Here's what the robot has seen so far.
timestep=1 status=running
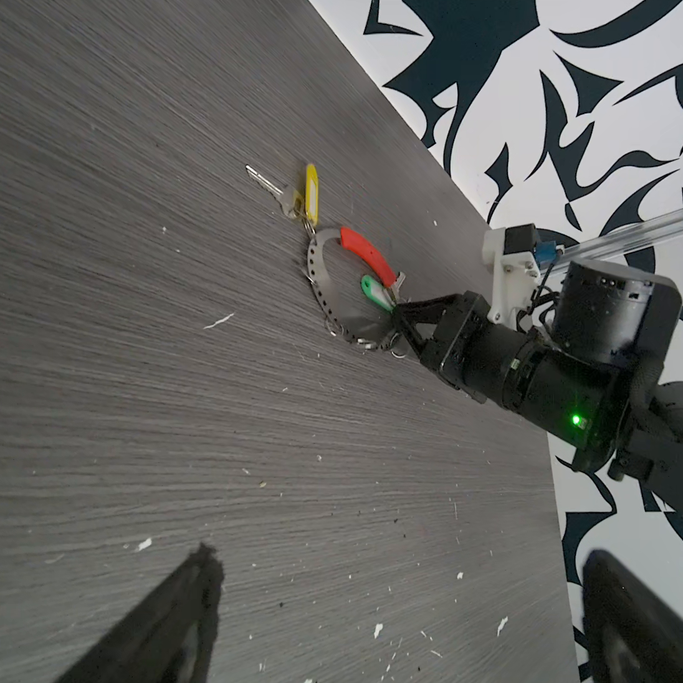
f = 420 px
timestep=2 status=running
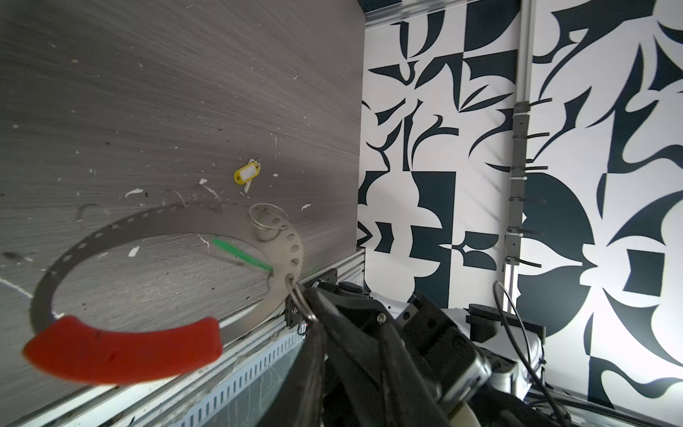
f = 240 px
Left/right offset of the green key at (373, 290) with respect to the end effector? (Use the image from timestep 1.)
left 17 mm
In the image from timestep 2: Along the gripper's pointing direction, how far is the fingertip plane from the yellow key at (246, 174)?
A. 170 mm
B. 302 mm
B
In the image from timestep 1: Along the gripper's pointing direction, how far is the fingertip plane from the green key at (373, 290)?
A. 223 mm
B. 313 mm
B
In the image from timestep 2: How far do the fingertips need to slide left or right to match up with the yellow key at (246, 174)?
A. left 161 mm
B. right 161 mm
A
